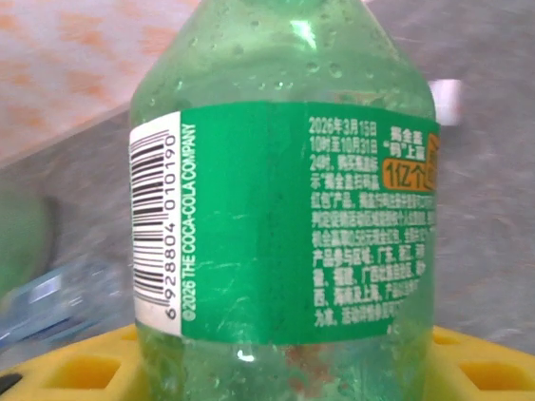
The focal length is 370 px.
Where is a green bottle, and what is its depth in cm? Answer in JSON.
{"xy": [285, 132], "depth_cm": 5.4}
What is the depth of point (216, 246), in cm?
5.5
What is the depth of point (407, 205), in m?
0.06
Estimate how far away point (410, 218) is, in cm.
6.3
